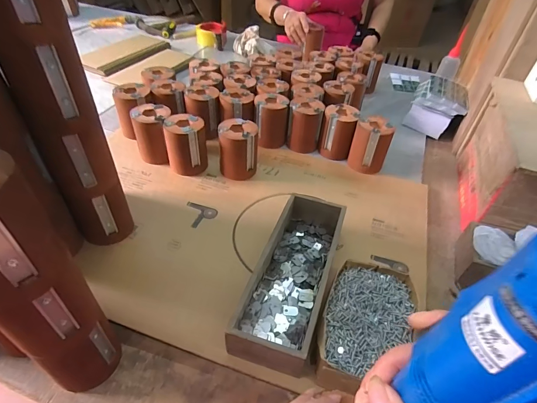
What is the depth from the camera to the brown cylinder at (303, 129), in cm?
75.3
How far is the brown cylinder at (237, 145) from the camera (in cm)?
67.1
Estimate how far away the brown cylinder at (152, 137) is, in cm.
68.2
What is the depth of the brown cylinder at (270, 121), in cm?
76.1
